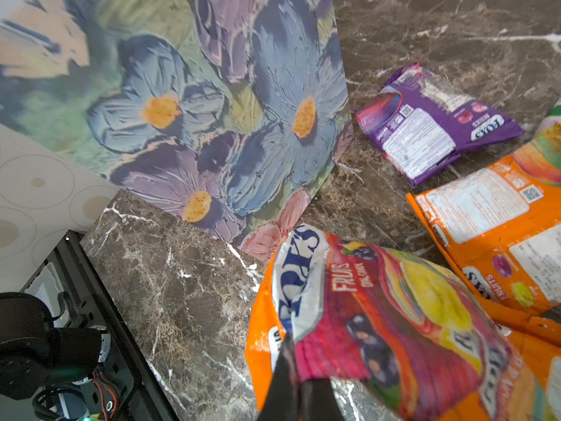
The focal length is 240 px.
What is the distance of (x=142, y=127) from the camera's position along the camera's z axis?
13.9 centimetres

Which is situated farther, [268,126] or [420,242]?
[420,242]

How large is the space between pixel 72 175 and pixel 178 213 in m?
0.516

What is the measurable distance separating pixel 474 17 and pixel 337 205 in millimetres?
343

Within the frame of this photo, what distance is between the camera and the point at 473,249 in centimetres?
19.7

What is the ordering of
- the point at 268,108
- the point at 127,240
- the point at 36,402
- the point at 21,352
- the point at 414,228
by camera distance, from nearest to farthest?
the point at 268,108 < the point at 414,228 < the point at 21,352 < the point at 36,402 < the point at 127,240

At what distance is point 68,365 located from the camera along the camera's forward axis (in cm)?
31.7

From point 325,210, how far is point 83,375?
386mm

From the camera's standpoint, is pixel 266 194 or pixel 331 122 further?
pixel 331 122

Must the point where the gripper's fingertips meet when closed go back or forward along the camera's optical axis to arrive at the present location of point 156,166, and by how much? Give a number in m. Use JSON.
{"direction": "forward", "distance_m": 0.061}

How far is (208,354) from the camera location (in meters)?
0.305

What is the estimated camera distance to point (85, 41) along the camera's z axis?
4.30 inches

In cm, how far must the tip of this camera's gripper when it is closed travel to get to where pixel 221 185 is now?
13.3

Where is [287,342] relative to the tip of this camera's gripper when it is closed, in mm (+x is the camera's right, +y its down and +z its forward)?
(-5, -8, -14)

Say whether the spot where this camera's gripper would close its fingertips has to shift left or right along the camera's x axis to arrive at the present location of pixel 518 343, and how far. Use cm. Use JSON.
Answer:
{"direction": "right", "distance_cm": 17.0}

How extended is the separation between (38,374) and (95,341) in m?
0.058

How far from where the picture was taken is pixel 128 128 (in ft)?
0.443

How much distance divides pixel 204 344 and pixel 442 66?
0.484 metres

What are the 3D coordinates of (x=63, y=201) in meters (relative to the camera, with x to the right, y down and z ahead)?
(-0.461, -0.019, 0.548)

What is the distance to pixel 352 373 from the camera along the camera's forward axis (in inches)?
2.84

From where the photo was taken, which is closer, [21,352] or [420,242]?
[420,242]

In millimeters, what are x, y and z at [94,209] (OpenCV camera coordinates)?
(-432, -3, 593)

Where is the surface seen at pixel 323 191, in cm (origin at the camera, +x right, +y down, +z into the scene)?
(6.1, -2.5, 32.3)

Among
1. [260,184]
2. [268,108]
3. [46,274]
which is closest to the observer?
[268,108]

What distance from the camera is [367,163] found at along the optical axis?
0.310 metres

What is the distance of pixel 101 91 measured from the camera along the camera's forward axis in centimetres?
12.1

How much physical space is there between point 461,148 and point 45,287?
0.744 metres
